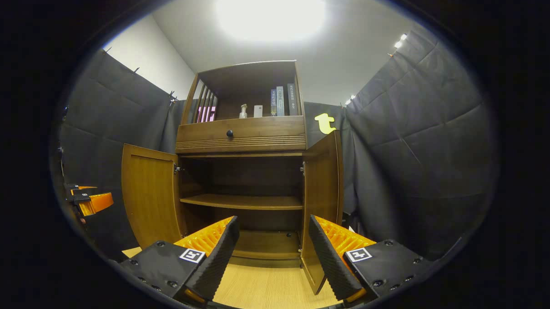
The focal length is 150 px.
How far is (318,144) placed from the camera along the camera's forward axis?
1.147 feet

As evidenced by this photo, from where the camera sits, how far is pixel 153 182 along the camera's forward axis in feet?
1.30

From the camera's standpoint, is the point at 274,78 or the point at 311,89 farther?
the point at 311,89

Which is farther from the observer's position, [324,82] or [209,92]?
[324,82]

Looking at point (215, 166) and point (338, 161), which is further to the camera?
point (215, 166)

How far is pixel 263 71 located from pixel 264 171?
685 mm

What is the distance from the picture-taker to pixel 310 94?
5.674 feet

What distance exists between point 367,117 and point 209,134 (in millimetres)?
1177

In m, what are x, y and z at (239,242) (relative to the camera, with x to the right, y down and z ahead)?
(-0.188, 0.539, 0.638)

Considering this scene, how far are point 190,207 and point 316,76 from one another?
7.539 ft

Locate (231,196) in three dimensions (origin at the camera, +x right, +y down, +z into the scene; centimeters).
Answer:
(-23.3, 25.4, 72.6)

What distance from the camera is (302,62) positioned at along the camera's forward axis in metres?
1.68

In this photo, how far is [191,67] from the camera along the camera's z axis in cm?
180.4

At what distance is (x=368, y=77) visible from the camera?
1.65 m

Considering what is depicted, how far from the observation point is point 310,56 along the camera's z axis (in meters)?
1.57

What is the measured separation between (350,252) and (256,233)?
88.6cm

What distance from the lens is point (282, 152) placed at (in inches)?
20.87

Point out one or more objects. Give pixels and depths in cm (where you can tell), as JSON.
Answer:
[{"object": "pale wooden floor", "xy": [264, 289]}, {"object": "shoe cabinet", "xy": [240, 139], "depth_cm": 54.3}]
